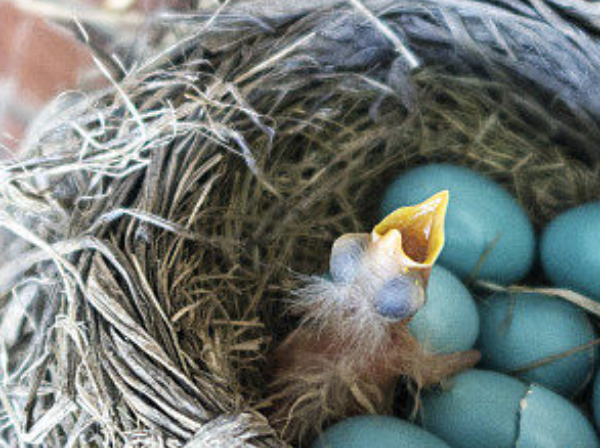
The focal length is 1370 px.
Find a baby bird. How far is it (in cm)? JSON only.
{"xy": [361, 326], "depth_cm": 20.7}
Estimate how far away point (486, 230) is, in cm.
22.9
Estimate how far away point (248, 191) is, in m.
0.221
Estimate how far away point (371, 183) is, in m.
0.240
